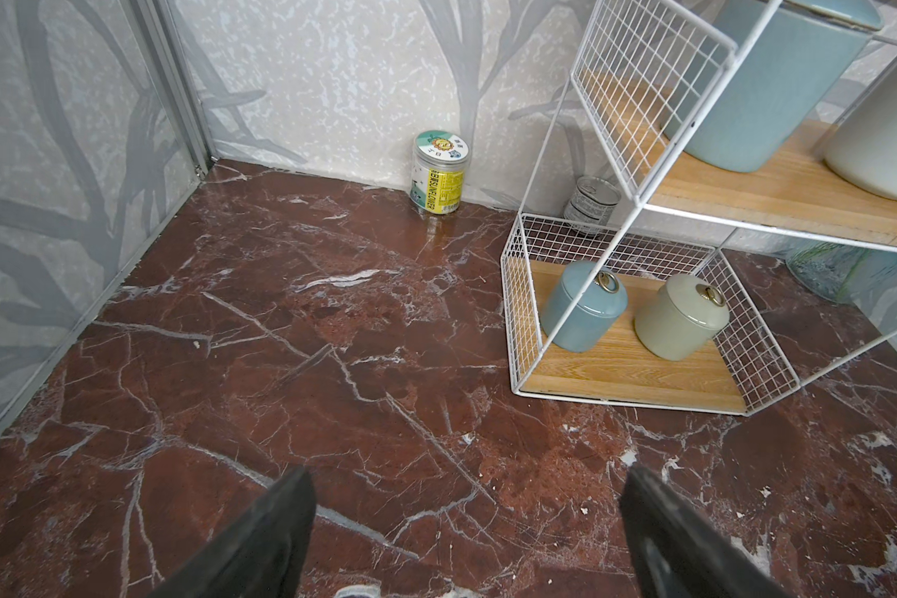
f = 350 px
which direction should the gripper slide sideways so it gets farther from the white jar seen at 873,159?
left
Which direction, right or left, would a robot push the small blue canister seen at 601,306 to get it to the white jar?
right
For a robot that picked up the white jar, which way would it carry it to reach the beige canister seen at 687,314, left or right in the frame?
left
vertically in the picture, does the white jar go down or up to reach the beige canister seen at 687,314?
down
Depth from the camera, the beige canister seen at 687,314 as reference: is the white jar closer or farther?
closer
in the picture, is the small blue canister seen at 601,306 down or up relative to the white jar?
down
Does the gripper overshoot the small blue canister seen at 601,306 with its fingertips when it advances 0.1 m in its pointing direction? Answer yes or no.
No.
